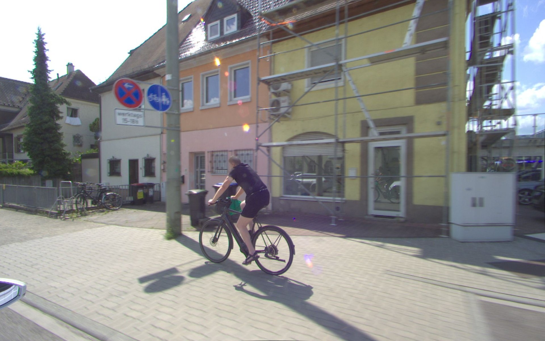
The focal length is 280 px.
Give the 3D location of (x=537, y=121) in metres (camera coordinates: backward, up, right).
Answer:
(-13.96, 2.61, 13.27)

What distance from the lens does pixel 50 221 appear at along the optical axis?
8.91 m

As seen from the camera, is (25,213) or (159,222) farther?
(25,213)

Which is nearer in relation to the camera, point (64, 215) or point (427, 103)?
point (427, 103)

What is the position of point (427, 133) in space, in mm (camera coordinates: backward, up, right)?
(-7532, 1100, 4178)

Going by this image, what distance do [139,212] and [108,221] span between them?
1.65m

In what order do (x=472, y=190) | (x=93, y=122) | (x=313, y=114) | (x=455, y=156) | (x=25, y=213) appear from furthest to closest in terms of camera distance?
(x=93, y=122) → (x=25, y=213) → (x=313, y=114) → (x=455, y=156) → (x=472, y=190)

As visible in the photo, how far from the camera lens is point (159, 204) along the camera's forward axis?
12.3 m

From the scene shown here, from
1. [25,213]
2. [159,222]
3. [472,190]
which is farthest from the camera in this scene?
[25,213]

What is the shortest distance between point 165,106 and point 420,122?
661 centimetres

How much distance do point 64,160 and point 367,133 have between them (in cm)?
1898

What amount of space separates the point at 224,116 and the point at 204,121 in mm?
1161

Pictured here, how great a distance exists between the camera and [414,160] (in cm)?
771

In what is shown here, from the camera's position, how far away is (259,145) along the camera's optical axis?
10.5m

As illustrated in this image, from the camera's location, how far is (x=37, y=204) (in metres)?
11.0

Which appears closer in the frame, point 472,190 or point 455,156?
point 472,190

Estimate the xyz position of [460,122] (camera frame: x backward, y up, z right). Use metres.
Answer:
(-7.14, 1.31, 4.81)

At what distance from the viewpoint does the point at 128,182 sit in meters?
15.1

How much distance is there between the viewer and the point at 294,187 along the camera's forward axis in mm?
11777

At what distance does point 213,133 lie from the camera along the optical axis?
11.8 metres

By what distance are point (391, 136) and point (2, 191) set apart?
1735cm

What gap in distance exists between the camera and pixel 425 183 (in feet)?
24.8

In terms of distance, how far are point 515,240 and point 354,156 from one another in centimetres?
422
